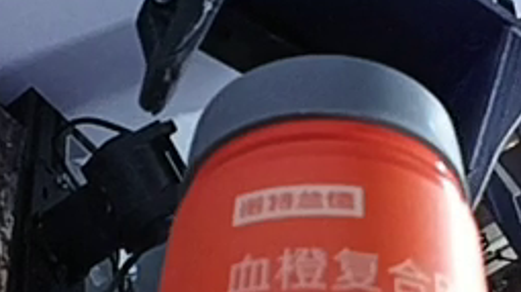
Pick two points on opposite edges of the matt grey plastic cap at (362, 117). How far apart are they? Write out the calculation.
True size ≈ 4.3 cm
Opposite edges: (208, 106), (453, 124)
Size in the image = √((453 − 208)² + (124 − 106)²) = 246 px
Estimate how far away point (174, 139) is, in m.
0.60
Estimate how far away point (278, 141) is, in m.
0.10
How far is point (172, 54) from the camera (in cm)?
16.1
